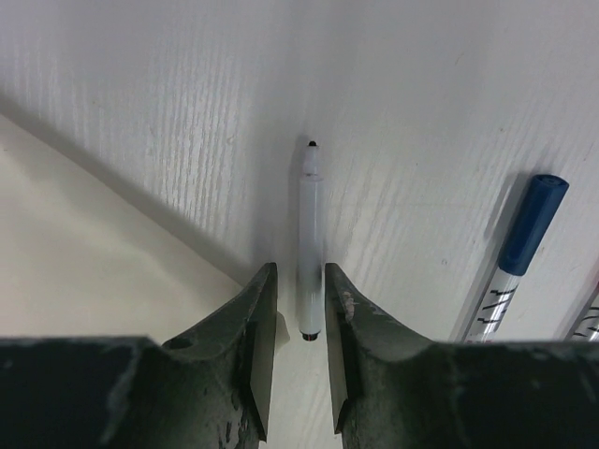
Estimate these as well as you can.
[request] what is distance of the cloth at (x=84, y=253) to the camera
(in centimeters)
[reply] 13.0 cm.
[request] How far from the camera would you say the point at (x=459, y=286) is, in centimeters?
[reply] 16.1 cm.
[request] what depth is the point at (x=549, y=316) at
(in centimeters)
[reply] 17.1 cm.
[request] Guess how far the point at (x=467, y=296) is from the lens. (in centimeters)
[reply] 16.4 cm.
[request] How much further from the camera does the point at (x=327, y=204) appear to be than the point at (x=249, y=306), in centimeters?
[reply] 4.5 cm.
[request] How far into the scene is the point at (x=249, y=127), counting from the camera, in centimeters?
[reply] 13.1 cm.
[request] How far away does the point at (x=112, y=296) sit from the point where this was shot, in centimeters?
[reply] 13.6 cm.
